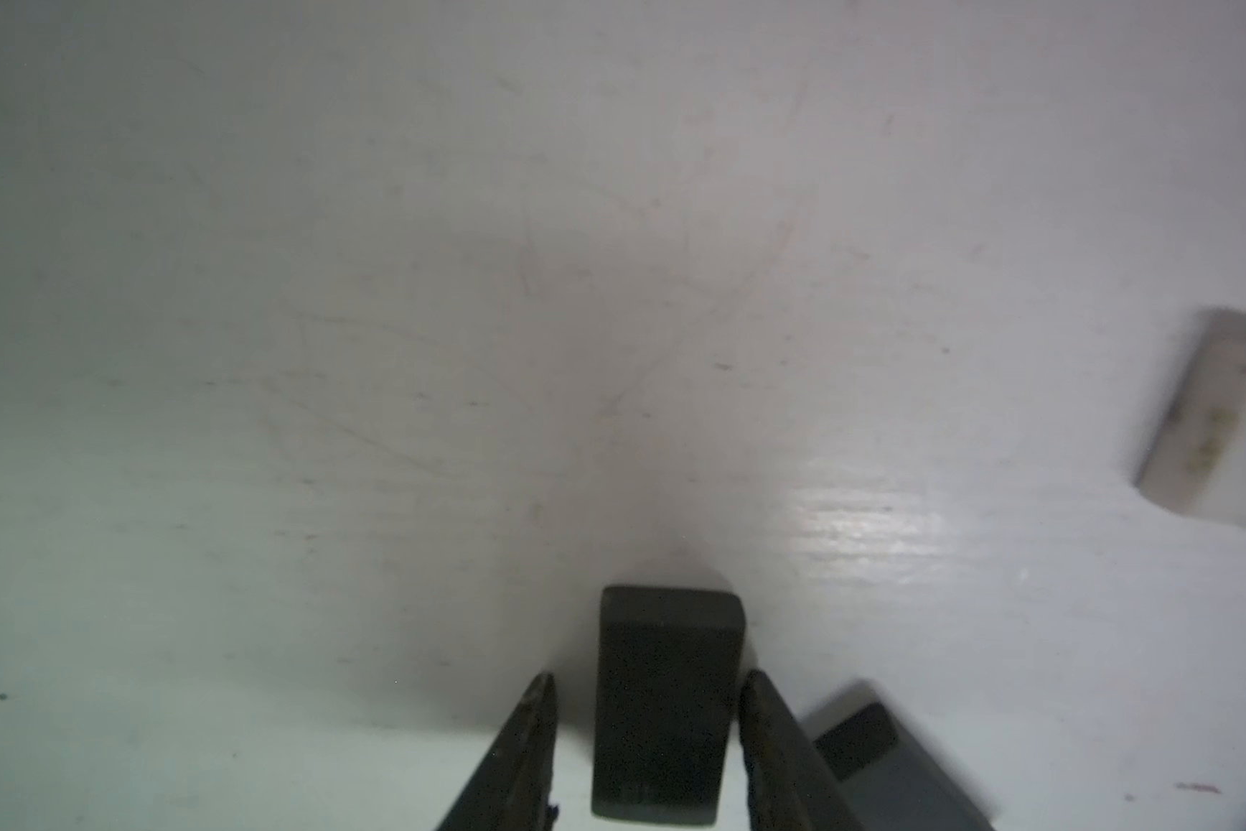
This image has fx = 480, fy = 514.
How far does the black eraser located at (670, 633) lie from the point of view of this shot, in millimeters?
Estimated at 82 millimeters.
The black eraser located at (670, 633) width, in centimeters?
2.4 centimeters wide.
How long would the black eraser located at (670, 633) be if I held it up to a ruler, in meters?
I'd guess 0.044 meters.
